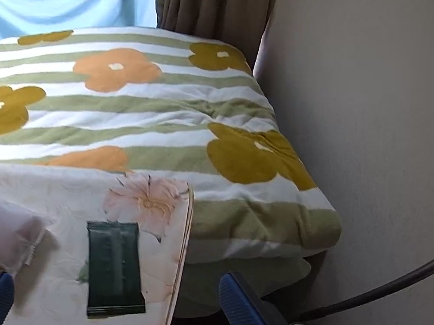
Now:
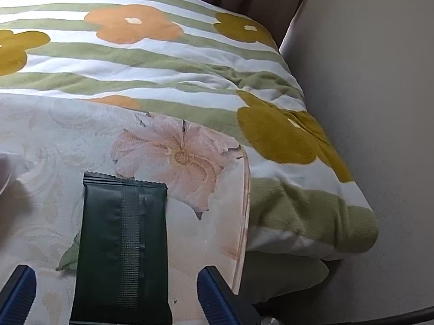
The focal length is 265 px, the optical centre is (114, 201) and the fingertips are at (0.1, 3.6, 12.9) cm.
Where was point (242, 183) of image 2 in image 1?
[185, 217]
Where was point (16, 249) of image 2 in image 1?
[51, 271]
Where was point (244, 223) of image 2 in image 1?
[184, 242]
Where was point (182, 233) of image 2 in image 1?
[148, 251]
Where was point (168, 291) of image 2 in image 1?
[141, 286]
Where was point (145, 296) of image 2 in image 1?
[127, 290]
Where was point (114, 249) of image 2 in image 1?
[108, 265]
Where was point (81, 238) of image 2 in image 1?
[89, 260]
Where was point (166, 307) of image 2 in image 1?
[141, 295]
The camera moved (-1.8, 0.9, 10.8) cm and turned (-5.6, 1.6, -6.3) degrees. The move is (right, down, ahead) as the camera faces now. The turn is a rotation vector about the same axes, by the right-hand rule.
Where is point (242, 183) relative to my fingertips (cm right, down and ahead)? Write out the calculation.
Same point in image 1: (185, 217)
Lens distortion: too large to triangulate
Depth ≈ 15.6 cm
Right of the camera ≈ 8.3 cm
Down from the camera ≈ -1.1 cm
Offset = (right, down, depth) − fingertips = (8.3, -1.1, 15.6) − (0.1, 3.6, 12.9) = (8.2, -4.7, 2.7) cm
Is that point where the fingertips would close? no
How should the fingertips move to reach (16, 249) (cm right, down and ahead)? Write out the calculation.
Same point in image 1: (51, 271)
Lens distortion: small
With the camera's turn undone = (51, 271) rotated by (5.6, -1.6, 6.3) degrees = (39, 237)
Shift in x = 39 − 16 = 23 px
Pixels from centre = 39 − 114 = -75 px
Depth = (focal length × move right − pixels from centre × move ahead) ÷ shift = (265 × (-1.8) − (-75) × 10.8) ÷ 23 = (-477 − (-810)) ÷ 23 = 333 ÷ 23 = 14.5 cm
Right of the camera ≈ -5.7 cm
Down from the camera ≈ 2.8 cm
Offset = (right, down, depth) − fingertips = (-5.7, 2.8, 14.5) − (0.1, 3.6, 12.9) = (-5.8, -0.8, 1.6) cm
Is that point where the fingertips would close? no
